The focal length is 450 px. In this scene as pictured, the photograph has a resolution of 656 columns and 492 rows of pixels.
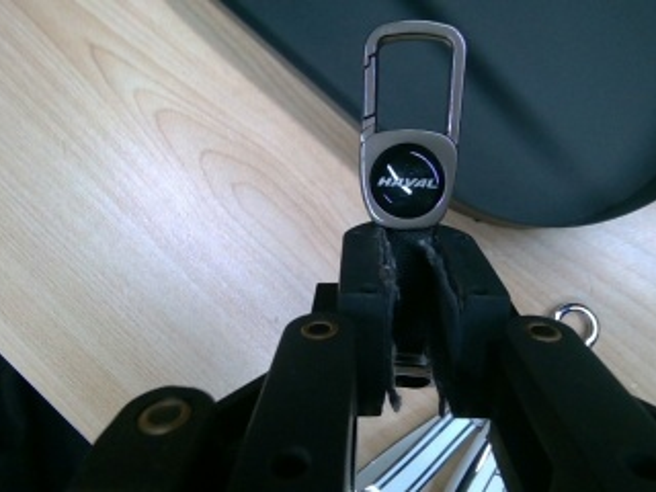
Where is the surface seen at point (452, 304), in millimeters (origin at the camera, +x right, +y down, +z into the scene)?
(22, 10, 78)

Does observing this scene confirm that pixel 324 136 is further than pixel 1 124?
No

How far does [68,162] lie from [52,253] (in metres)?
0.04

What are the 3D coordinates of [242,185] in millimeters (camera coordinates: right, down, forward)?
(-39, -28, 211)

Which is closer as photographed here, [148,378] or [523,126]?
[523,126]

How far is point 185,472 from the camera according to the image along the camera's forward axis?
0.169 ft

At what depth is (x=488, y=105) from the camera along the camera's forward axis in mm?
192

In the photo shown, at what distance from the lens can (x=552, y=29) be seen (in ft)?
0.61

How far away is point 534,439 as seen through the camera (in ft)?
0.19

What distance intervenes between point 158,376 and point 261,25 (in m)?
0.17

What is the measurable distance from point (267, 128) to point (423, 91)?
73mm

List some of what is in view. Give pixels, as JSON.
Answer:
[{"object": "small split ring", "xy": [577, 318]}, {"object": "metal key fob", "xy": [408, 181]}]

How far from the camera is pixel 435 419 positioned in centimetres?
19.2

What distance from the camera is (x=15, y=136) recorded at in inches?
8.95

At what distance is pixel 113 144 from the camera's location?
0.722ft

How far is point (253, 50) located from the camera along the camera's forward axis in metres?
0.21

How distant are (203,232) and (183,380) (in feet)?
0.23
